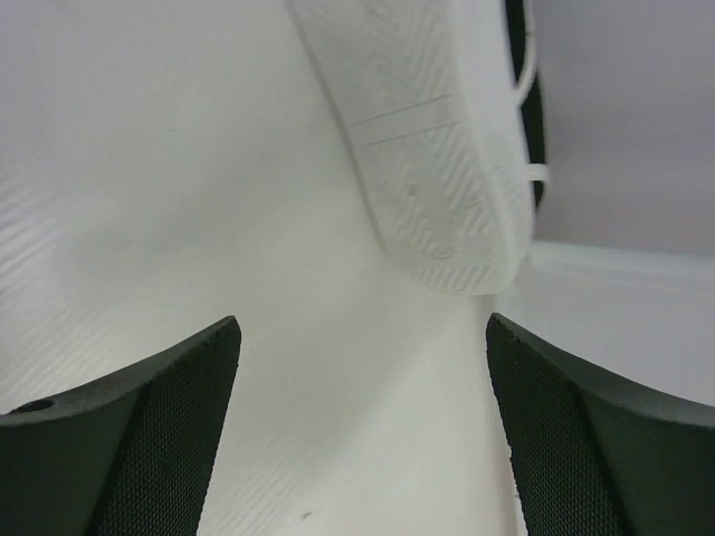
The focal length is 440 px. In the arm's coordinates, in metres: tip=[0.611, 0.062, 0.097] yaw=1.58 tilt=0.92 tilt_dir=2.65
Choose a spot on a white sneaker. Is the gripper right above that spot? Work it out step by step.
White sneaker: at (416, 72)
Spot straight below the gripper: (272, 292)
Error right in the image ≈ 0.045 m
Error up in the image ≈ 0.099 m
Image right, in the arm's axes = (cos(yaw), sin(yaw)) = (cos(1.58), sin(1.58)) = (-0.009, 1.000)
Image up, in the arm's axes = (-sin(yaw), cos(yaw)) = (-1.000, -0.009)
Move = error right × image right + error up × image up = 0.045 × (-0.009, 1.000) + 0.099 × (-1.000, -0.009) = (-0.099, 0.044) m
Goal = tip + move = (0.611, 0.062) + (-0.099, 0.044) = (0.512, 0.106) m
Length of the move = √((-0.099)² + 0.044²) = 0.108 m
Lined up (within 0.02 m)? 0.108 ≥ 0.02, so no
